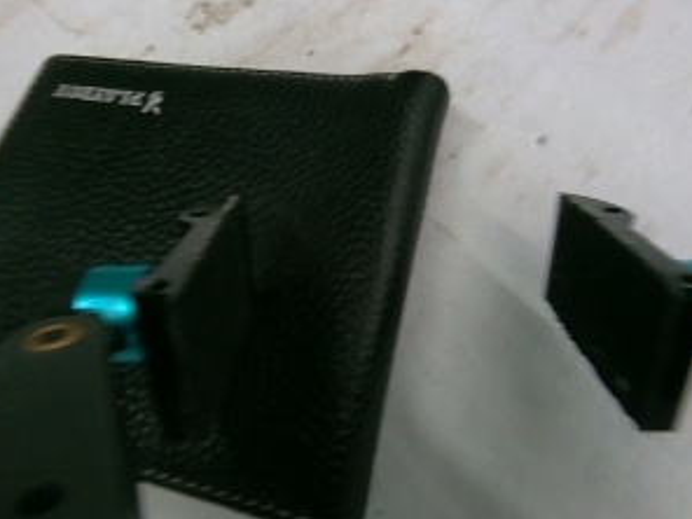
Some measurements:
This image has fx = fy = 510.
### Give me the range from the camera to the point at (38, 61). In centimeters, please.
16

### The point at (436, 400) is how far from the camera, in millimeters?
99

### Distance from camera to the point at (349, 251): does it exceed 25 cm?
no

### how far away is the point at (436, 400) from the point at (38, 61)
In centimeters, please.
16

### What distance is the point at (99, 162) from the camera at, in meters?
0.12

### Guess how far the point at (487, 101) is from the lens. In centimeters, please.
12

